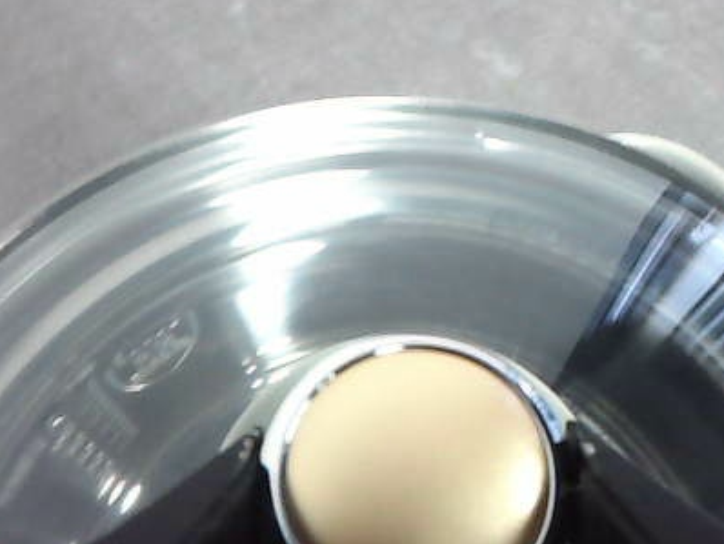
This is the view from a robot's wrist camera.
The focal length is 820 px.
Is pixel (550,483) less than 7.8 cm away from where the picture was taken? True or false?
false
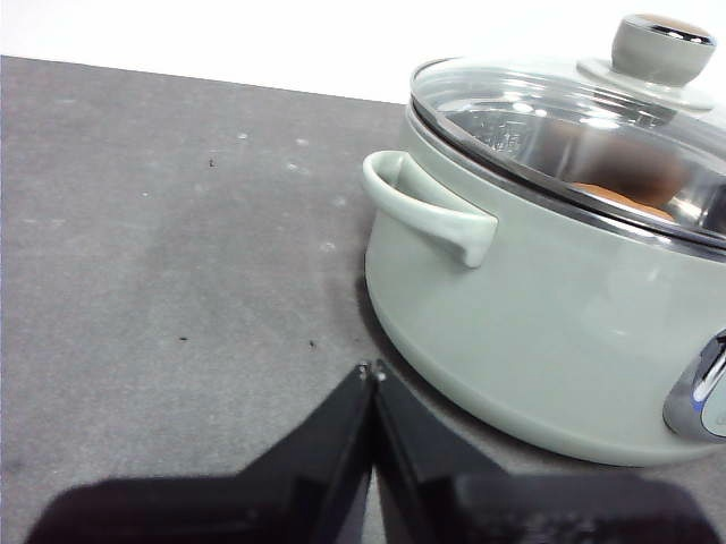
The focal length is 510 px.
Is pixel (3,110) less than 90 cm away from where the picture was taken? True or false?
true
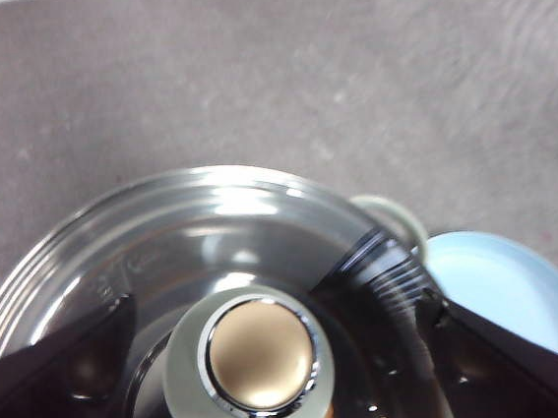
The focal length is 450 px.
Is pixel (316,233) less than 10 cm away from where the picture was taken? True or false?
false
